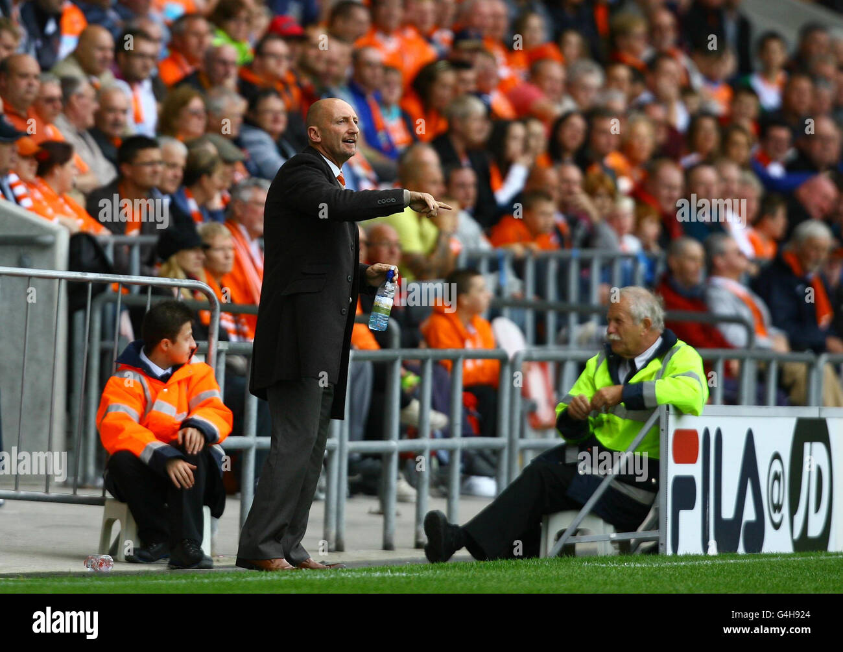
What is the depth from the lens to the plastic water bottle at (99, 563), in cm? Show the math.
Opposite edges: (83, 563), (114, 563)
Actual size across the view ≈ 13.4 cm
Size in pixels = 114 - 83 = 31 px
Focal length ≈ 1680 px
Depth = focal length · actual size / size in pixels = 1680 · 13.4 / 31 = 726.2 cm
